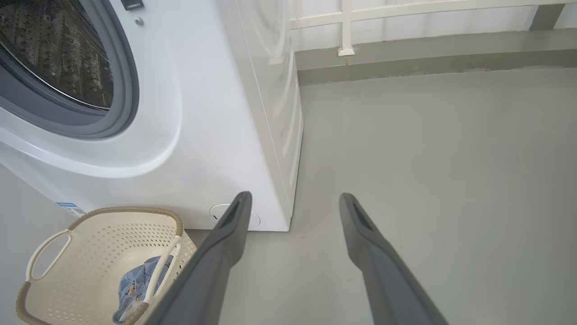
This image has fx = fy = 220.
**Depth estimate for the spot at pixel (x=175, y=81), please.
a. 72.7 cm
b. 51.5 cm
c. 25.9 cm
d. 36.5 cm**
c

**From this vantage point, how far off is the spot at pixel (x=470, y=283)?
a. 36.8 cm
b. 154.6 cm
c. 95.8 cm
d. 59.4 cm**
a

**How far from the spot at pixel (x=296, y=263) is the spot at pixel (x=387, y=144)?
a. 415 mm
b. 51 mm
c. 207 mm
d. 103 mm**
a

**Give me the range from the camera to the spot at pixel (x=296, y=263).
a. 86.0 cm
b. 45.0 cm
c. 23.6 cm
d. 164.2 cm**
b

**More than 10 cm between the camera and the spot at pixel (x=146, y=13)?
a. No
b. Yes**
b

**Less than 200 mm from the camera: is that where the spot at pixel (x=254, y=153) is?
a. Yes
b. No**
b

